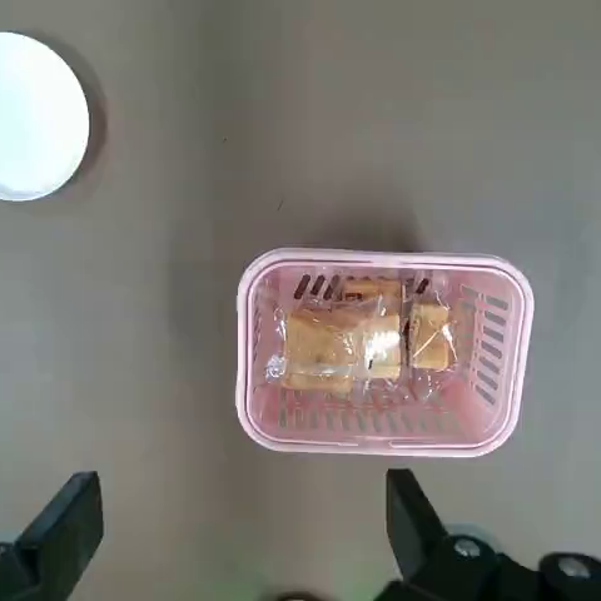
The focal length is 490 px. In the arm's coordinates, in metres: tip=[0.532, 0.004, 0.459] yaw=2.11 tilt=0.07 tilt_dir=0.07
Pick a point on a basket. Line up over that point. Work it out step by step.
Basket: at (385, 352)
Where the gripper would land: (280, 283)
Error right in the picture ≈ 0.109 m
Error up in the picture ≈ -0.059 m
Picture right, in the arm's axes = (cos(yaw), sin(yaw)) = (cos(2.11), sin(2.11)) = (-0.513, 0.858)
Picture up, in the arm's axes = (-sin(yaw), cos(yaw)) = (-0.858, -0.513)
Move = error right × picture right + error up × picture up = 0.109 × (-0.513, 0.858) + (-0.059) × (-0.858, -0.513) = (-0.005, 0.124) m
New position = tip + move = (0.532, 0.004) + (-0.005, 0.124) = (0.527, 0.128) m
Length of the move = √((-0.005)² + 0.124²) = 0.124 m
Lined up to begin with (within 0.02 m)? 0.124 ≥ 0.02, so no
